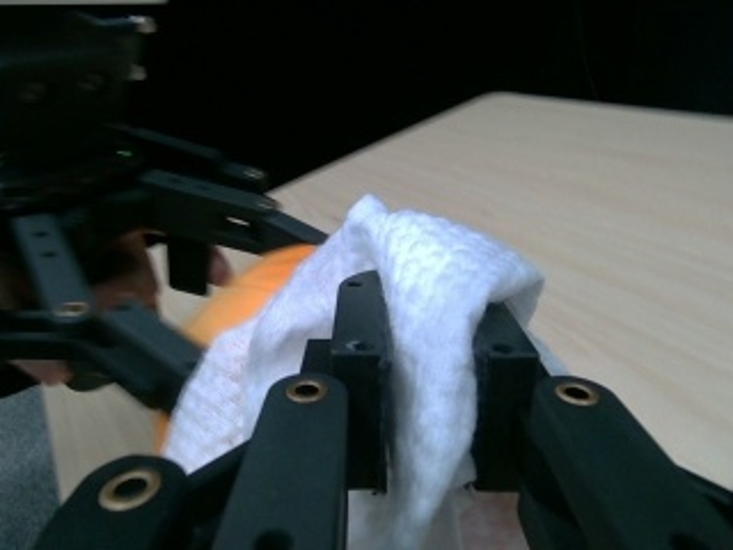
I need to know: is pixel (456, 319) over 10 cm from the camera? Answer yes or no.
no
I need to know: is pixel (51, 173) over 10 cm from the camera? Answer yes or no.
yes
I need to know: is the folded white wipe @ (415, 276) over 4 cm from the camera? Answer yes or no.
yes
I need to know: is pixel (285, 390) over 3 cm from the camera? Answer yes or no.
yes
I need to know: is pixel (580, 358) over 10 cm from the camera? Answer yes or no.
yes
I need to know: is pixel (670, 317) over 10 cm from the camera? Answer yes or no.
yes
